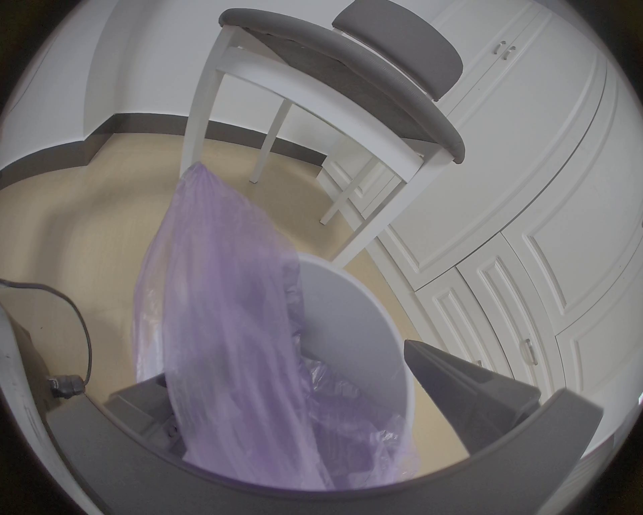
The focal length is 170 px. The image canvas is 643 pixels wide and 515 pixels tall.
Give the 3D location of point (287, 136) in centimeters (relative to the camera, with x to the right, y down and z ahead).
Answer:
(-19.0, -69.0, 85.4)

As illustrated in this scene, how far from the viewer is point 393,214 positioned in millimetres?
246

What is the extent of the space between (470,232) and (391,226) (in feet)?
0.959

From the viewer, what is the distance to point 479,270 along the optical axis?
0.433m

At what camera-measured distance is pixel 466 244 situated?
0.462 metres

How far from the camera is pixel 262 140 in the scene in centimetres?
77.7

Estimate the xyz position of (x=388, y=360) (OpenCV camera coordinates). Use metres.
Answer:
(0.079, 0.120, 0.177)

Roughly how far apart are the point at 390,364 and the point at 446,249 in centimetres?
50.7

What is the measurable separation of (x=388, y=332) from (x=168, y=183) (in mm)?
666

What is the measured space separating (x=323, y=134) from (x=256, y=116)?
16.93 inches

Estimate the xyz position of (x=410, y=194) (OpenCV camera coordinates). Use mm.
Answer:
(126, -89, 221)

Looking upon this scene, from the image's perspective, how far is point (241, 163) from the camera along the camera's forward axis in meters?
0.669

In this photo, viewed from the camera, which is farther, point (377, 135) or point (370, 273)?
point (370, 273)

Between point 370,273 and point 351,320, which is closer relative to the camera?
point 351,320

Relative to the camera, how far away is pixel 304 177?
2.933ft

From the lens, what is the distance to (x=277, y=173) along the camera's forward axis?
0.768 m

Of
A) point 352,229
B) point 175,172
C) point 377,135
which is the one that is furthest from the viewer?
point 352,229

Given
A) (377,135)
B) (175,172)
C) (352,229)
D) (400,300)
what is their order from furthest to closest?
(352,229)
(400,300)
(175,172)
(377,135)

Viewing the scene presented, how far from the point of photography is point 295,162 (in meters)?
0.964

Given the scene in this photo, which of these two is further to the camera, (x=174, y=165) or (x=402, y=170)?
(x=174, y=165)

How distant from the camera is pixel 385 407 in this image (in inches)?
5.65

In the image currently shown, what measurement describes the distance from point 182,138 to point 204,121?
0.647 m

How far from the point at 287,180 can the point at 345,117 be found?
66.2 cm
